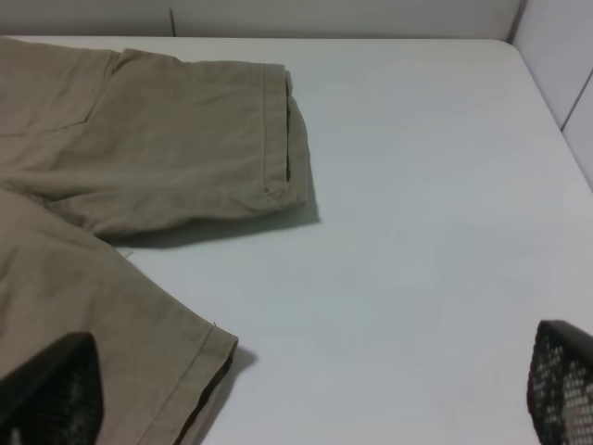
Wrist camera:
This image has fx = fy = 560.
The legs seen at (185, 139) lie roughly 45.0 centimetres from the fingertips.
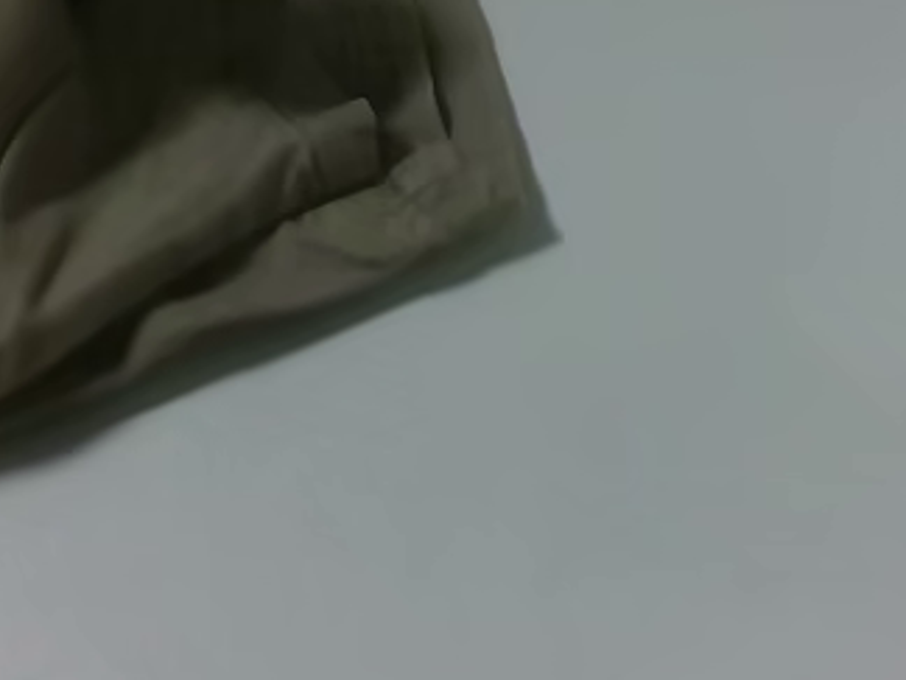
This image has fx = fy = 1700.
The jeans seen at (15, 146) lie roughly 38.8 centimetres from the fingertips.
